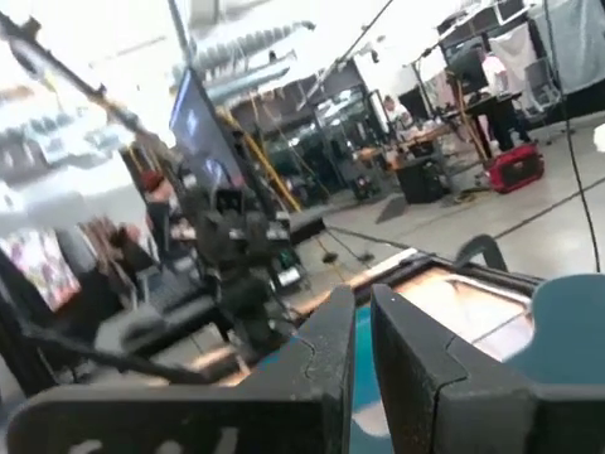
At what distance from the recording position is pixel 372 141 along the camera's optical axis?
535.0cm

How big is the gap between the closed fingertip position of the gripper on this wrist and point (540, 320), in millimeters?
302

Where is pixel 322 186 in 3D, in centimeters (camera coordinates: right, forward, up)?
(27.4, 558.6, 55.8)

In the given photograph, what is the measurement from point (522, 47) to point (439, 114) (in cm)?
151.9

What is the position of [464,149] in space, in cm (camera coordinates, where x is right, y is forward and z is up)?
(168.6, 414.4, 80.6)

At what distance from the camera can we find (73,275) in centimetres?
404.6

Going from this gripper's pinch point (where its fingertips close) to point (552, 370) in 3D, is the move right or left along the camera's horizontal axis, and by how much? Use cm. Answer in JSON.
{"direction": "right", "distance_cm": 19.8}

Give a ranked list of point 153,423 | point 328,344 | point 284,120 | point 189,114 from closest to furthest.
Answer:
point 153,423, point 328,344, point 189,114, point 284,120

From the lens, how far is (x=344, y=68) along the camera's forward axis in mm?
5394

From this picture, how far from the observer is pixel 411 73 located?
205.46 inches

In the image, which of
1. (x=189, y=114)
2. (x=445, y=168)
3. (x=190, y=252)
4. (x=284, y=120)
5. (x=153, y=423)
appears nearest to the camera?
(x=153, y=423)

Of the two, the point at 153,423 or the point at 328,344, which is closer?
the point at 153,423

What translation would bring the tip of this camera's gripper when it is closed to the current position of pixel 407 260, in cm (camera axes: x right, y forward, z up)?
(20.0, 72.4, -5.0)

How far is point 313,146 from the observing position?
18.206 ft

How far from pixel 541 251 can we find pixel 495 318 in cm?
206.8

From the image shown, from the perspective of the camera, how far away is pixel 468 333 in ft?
1.711

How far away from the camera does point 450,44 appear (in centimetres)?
498.8

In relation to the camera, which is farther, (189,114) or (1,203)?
(1,203)

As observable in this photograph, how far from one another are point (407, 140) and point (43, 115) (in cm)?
384.1

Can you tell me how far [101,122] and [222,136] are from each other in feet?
13.315

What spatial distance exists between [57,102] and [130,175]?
1.003 m

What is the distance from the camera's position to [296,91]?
5524 millimetres

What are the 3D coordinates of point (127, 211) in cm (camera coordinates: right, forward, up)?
(-198.2, 478.1, 17.9)

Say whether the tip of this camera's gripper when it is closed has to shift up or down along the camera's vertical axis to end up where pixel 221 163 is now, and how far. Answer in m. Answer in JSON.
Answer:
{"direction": "up", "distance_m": 0.201}

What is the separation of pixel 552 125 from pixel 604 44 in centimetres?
102.1

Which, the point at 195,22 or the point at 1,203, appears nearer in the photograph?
the point at 1,203

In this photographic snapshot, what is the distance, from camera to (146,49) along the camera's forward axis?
4.776 m
